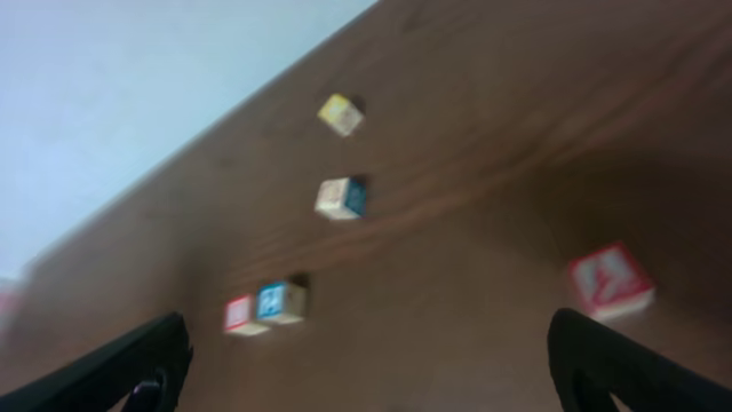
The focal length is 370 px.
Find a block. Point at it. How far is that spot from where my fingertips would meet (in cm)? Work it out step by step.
Where the fingertips would meet: at (361, 340), depth: about 9.5 cm
Block: at (341, 193), depth: about 33.8 cm
Forward = object depth - fingertip depth = 33.8 - 9.5 = 24.3 cm
Right of the fingertips: about -1.9 cm
Down from the fingertips: about -4.4 cm
Total distance = sqrt(forward^2 + right^2 + down^2) = sqrt(24.3^2 + (-1.9)^2 + (-4.4)^2) = 24.8 cm
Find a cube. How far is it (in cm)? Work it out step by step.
Position in the image: (280, 304)
Edge pixels: (259, 301), (304, 304)
Size in pixels = sqrt((304 - 259)^2 + (304 - 301)^2) = 45 px
Real size: about 4.2 cm
Depth = focal length * real size / size in pixels = 370 * 4.2 / 45 = 34.5 cm
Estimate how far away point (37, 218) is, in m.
0.77
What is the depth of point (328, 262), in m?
0.36
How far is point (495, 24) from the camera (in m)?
0.36
